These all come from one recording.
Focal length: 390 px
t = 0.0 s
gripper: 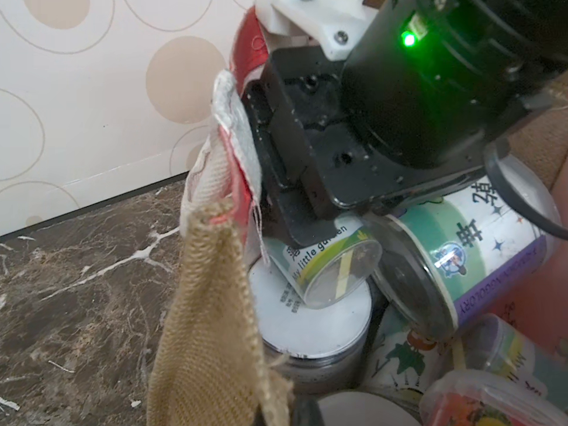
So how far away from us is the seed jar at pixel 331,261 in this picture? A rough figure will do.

Close to 21 cm.

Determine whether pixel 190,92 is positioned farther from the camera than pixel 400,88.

yes

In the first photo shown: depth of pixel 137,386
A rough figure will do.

Estimated at 32 cm.

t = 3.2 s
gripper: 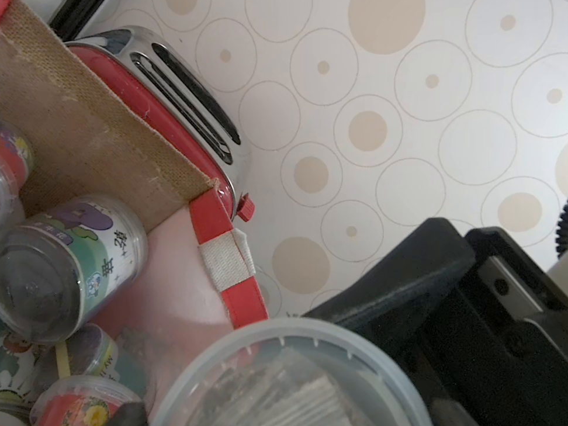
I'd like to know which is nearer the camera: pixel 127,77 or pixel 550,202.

Pixel 127,77 is closest.

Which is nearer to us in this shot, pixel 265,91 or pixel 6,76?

Pixel 6,76, I think.

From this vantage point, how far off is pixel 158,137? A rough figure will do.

It's 29 cm away.

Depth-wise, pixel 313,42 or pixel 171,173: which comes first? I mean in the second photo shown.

Pixel 171,173 is closer.

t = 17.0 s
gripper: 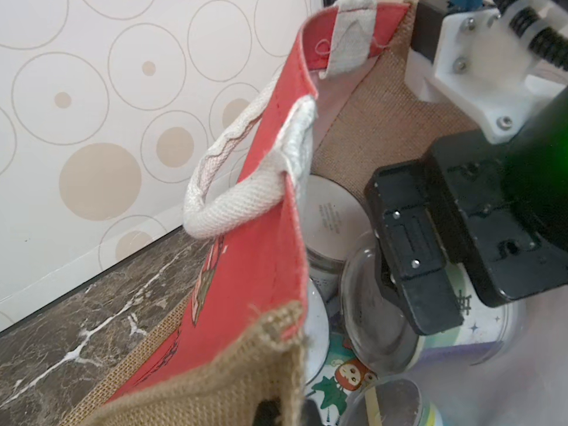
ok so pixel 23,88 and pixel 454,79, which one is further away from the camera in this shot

Pixel 23,88 is farther.

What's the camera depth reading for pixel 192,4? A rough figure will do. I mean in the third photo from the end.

44 cm, roughly.

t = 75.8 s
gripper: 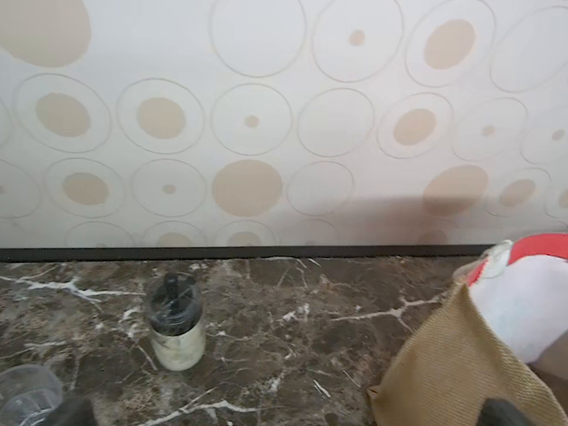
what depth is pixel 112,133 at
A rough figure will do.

It's 49 cm away.

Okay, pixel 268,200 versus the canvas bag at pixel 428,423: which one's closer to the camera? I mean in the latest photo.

Should be the canvas bag at pixel 428,423.

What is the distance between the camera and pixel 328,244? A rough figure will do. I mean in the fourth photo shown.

Roughly 68 cm.

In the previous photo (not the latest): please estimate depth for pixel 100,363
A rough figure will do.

Roughly 43 cm from the viewpoint.

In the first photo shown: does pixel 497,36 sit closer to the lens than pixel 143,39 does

yes

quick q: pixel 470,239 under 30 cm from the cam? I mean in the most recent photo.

no

